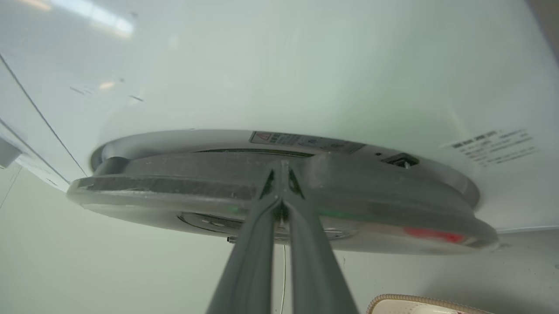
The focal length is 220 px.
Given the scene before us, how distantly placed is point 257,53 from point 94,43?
0.210 feet

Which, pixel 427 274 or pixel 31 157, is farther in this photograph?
pixel 427 274

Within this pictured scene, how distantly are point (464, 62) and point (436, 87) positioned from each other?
1.3 cm

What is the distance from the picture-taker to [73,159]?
190mm

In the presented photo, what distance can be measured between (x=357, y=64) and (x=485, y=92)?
0.058m

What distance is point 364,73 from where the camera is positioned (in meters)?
0.081

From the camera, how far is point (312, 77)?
0.085 metres

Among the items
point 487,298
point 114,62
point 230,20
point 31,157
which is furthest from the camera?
point 487,298

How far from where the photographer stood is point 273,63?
0.266 feet

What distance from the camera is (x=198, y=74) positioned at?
0.295 feet

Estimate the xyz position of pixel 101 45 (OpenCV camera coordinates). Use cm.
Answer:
(-6.8, -4.2, 8.2)

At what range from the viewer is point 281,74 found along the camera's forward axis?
85 mm

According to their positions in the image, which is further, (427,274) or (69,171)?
(427,274)

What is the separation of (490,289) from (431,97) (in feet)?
1.933

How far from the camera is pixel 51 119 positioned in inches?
5.31

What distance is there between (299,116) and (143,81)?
0.073m

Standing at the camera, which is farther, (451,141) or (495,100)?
(451,141)

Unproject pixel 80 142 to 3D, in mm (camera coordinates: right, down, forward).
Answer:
(-146, -9, 159)

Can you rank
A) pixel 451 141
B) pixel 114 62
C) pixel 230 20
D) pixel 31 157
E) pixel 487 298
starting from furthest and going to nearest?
pixel 487 298 → pixel 31 157 → pixel 451 141 → pixel 114 62 → pixel 230 20

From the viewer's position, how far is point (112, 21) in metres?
0.073

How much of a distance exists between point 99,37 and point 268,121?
0.076 meters

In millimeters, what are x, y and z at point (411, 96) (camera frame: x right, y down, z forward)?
(57, -24, 90)

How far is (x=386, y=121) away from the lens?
107mm
